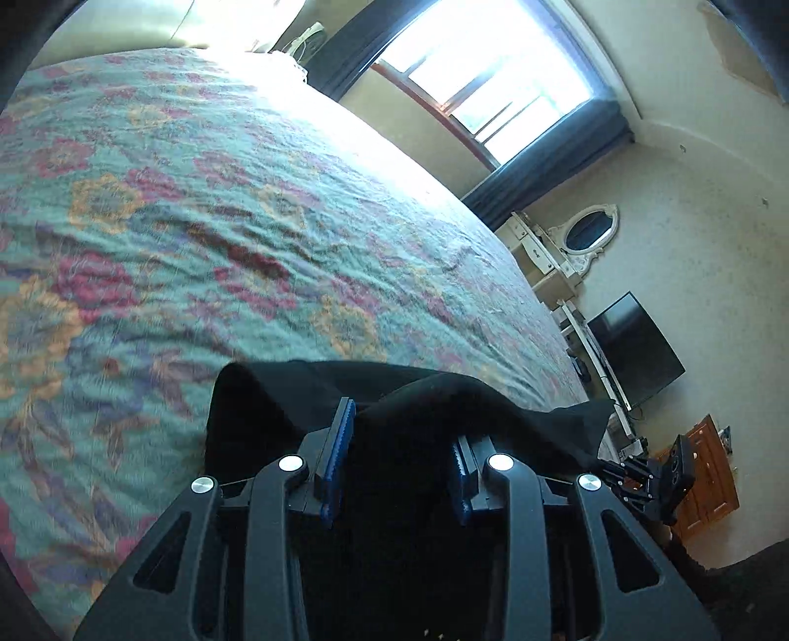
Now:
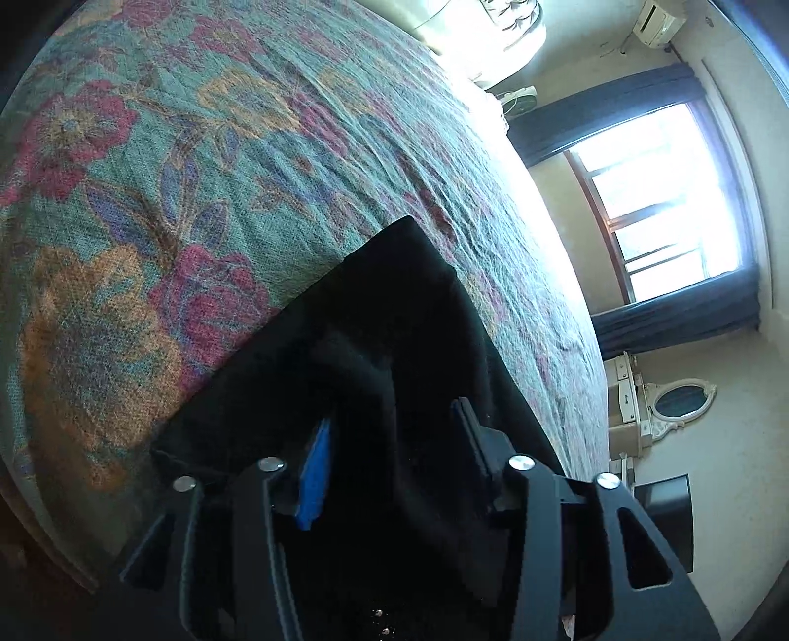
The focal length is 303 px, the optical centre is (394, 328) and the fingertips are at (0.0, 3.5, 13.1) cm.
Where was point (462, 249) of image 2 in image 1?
[300, 277]
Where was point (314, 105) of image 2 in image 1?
[80, 266]
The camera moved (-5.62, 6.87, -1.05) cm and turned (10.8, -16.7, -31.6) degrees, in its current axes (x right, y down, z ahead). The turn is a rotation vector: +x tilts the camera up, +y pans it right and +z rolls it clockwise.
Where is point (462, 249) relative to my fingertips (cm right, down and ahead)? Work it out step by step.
In image 1: (300, 277)
Lens distortion: small
Corrected for the turn = (300, 277) rotated by (-10.8, 16.7, 31.6) degrees = (411, 317)
Shift in y = 317 − 249 = 68 px
Pixels from centre = 317 − 328 = -11 px
Depth = (focal length × move down − pixels from centre × move ahead) / shift = (303 × 6.87 − (-11) × (-1.05)) / 68 = (2081.61 − 11.55) / 68 = 2070.06 / 68 = 30.4 cm
Right of the camera ≈ 7.1 cm
Down from the camera ≈ -8.3 cm
Offset = (right, down, depth) − fingertips = (7.1, -8.3, 30.4) − (0.0, 3.5, 13.1) = (7.1, -11.8, 17.3) cm
Between the fingers? no
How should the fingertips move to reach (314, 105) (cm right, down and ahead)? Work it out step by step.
In image 1: (80, 266)
Lens distortion: too large to triangulate
Depth ≈ 18.4 cm
Right of the camera ≈ -6.3 cm
Down from the camera ≈ -17.6 cm
Offset = (right, down, depth) − fingertips = (-6.3, -17.6, 18.4) − (0.0, 3.5, 13.1) = (-6.3, -21.1, 5.3) cm
Between the fingers? no
